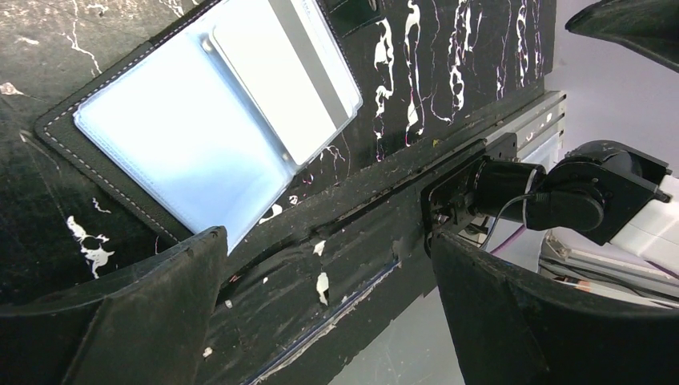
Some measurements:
Relative to the gripper, the black card holder seen at (58, 131) is on the left.
The remaining forward travel before the fingers are even with the black card holder seen at (58, 131) is 23 mm.
